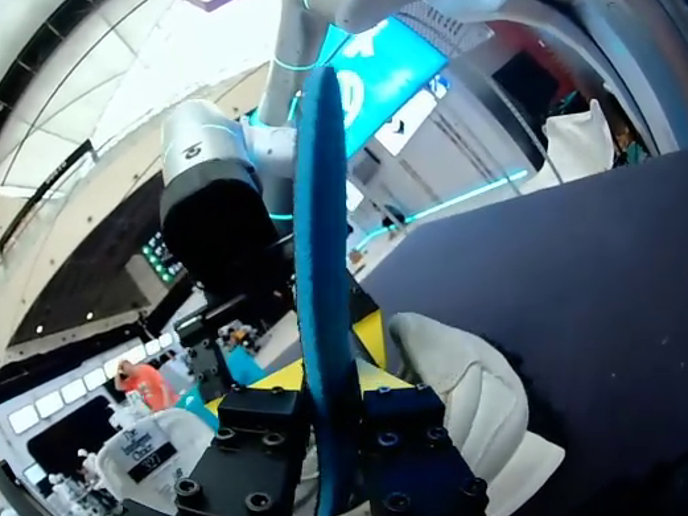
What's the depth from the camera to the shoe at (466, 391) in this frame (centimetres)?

9.5

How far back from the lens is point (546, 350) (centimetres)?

16.6

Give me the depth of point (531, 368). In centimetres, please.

16.5

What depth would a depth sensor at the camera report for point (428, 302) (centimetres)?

42.0

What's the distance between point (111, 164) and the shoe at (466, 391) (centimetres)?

742.7

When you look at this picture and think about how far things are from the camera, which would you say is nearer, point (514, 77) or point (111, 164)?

point (514, 77)

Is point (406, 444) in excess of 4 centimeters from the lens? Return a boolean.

true

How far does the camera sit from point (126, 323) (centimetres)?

560.1

